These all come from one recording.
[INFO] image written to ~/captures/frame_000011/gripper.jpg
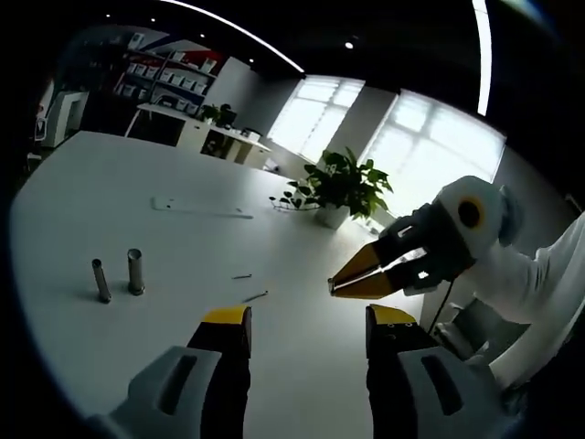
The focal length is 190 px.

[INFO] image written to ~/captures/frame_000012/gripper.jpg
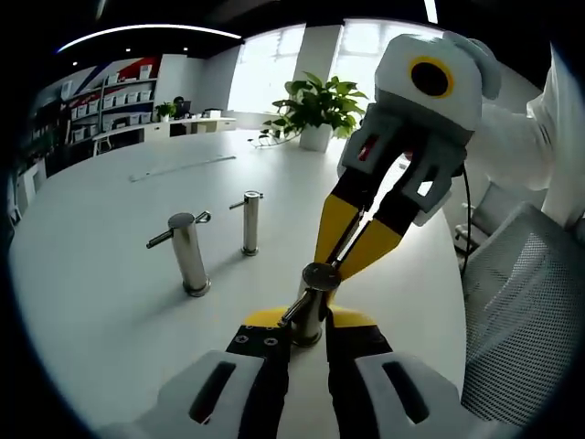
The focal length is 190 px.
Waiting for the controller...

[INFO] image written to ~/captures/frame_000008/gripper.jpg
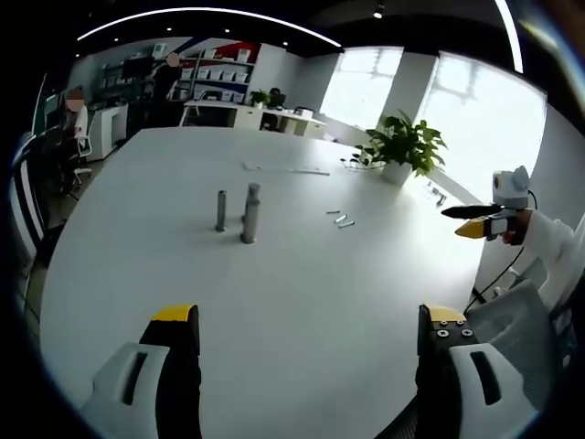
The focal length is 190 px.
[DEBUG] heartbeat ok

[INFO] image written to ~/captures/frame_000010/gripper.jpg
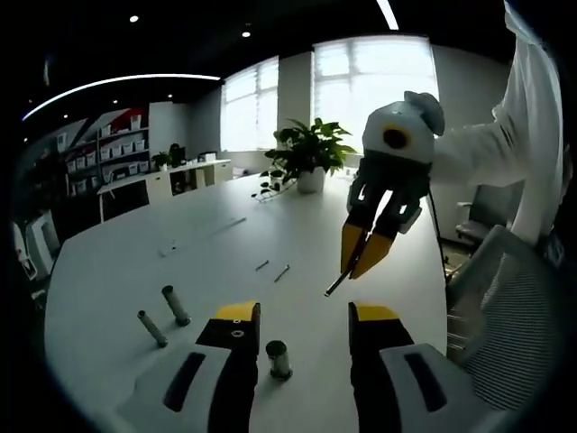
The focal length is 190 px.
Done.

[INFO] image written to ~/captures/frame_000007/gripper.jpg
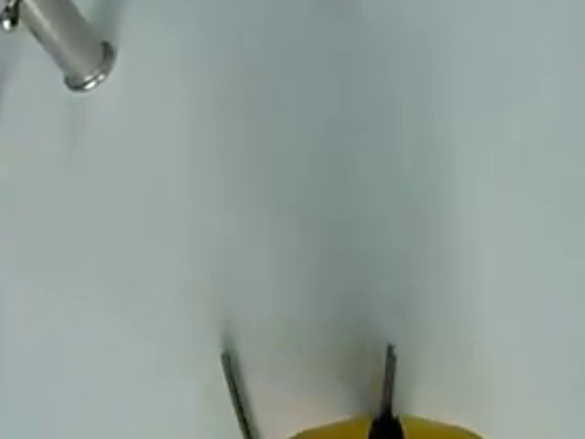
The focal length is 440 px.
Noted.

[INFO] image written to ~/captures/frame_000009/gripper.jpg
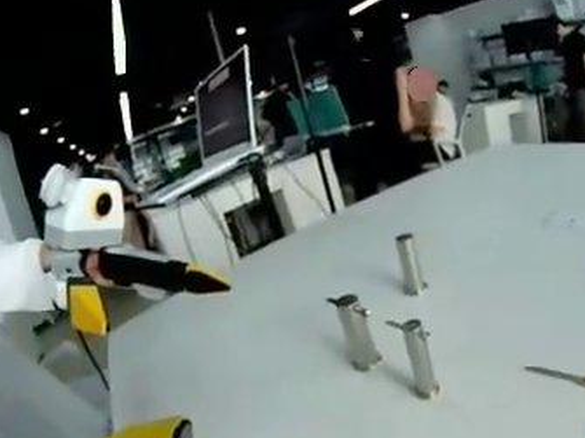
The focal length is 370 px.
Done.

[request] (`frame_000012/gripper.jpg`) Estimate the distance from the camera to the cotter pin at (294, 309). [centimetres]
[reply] 8.8
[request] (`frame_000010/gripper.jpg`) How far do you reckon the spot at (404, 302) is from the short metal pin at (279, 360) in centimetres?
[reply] 23.2
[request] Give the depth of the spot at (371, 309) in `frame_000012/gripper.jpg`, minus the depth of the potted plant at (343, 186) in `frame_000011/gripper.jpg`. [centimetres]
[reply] -63.4
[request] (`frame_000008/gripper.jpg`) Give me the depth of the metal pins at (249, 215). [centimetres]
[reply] 25.2
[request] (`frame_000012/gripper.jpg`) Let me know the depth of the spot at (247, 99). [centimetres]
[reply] 317.3
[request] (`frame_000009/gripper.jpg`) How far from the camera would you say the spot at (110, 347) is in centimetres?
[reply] 50.9
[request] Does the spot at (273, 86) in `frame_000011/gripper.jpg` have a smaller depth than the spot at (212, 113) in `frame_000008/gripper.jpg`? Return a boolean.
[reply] False
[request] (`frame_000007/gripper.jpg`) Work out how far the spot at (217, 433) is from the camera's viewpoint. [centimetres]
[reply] 12.3
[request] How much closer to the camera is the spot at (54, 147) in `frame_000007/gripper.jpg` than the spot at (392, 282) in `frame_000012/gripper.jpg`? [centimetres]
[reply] 3.0
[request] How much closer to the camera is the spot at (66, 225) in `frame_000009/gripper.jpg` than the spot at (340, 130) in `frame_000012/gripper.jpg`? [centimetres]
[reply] 49.9
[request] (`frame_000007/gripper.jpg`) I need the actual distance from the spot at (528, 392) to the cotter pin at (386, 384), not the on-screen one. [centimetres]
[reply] 4.6
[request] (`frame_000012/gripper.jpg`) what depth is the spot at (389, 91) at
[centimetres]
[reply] 9.6
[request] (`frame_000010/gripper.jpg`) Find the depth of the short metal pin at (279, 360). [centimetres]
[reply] 14.1
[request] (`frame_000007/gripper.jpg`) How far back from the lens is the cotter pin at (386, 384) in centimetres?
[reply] 12.2
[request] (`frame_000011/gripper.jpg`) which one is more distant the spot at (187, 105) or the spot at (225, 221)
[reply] spot at (187, 105)
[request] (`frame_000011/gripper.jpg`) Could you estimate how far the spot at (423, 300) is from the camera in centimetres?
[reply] 68.1
